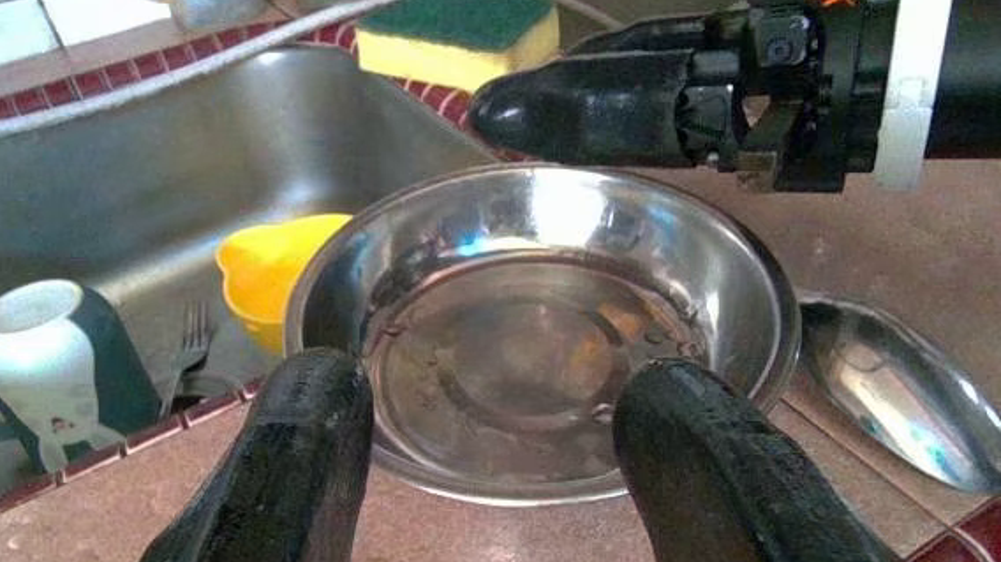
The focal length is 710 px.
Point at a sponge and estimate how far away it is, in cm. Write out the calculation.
Pixel: (459, 37)
Edges: (358, 39), (557, 39)
Apparent size = 557 - 358 = 199 px
Actual size ≈ 11.3 cm
Distance = focal length × actual size / apparent size = 710 × 11.3 / 199 = 40.3 cm
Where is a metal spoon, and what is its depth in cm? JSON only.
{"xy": [882, 372], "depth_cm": 20.9}
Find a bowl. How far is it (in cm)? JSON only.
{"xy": [501, 296], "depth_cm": 25.8}
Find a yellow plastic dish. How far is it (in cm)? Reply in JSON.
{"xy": [263, 261], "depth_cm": 46.7}
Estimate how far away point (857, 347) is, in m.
0.215
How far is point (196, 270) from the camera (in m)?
0.531
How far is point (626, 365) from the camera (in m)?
0.228
